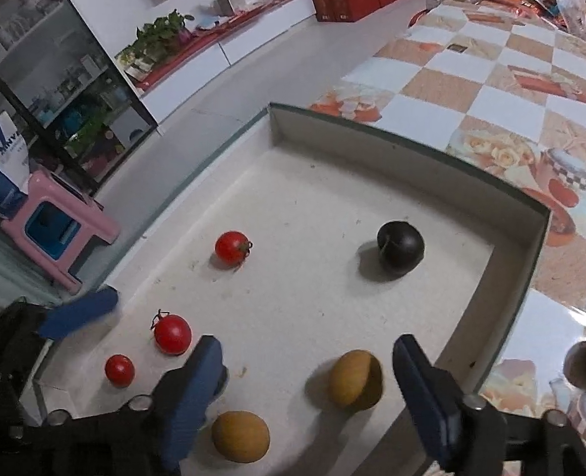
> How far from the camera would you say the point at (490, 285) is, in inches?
5.4 inches
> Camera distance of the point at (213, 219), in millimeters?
222 millimeters
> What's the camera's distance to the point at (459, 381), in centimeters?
11.8 centimeters
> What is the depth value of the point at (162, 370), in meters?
0.164 meters
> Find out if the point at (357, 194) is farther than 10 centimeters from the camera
Yes
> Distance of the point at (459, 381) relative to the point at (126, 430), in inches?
5.4 inches
